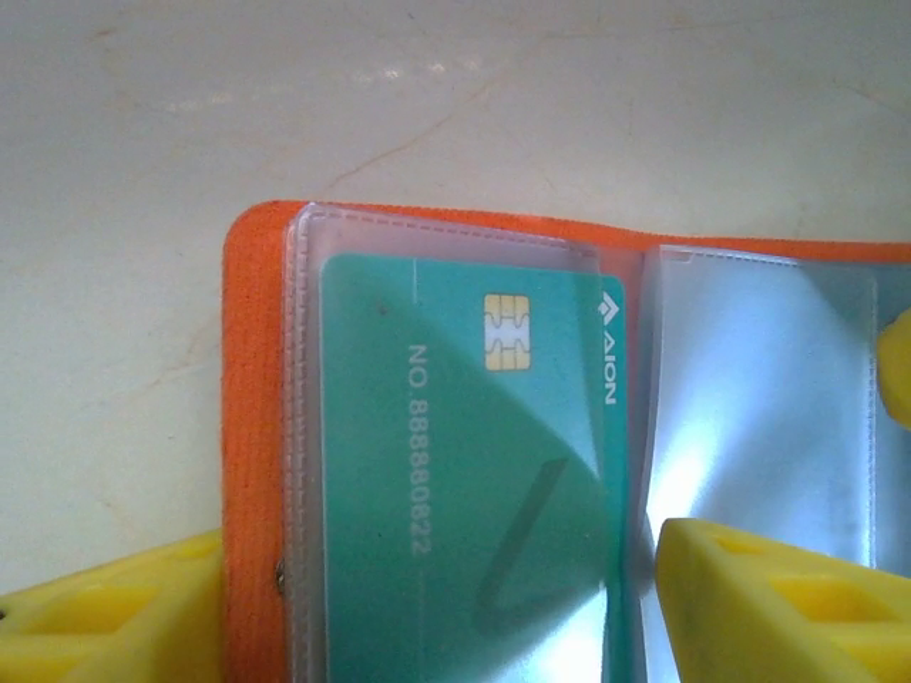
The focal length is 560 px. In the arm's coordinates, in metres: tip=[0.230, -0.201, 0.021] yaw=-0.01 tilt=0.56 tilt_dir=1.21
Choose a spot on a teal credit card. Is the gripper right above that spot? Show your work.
Teal credit card: at (476, 377)
Where the gripper would land: (465, 548)
Offset right in the image ≈ -0.002 m
Offset up in the image ≈ 0.028 m
Image right, in the arm's axes = (cos(yaw), sin(yaw)) = (cos(-0.01), sin(-0.01)) = (1.000, -0.010)
Image up, in the arm's axes = (-sin(yaw), cos(yaw)) = (0.010, 1.000)
Move = offset right * image right + offset up * image up = -0.002 * (1.000, -0.010) + 0.028 * (0.010, 1.000) = (-0.002, 0.028) m
New position = tip + move = (0.230, -0.201) + (-0.002, 0.028) = (0.228, -0.173) m
Length of the move = sqrt((-0.002)^2 + 0.028^2) = 0.028 m
Lined up (within 0.02 m)? 0.028 >= 0.02, so no
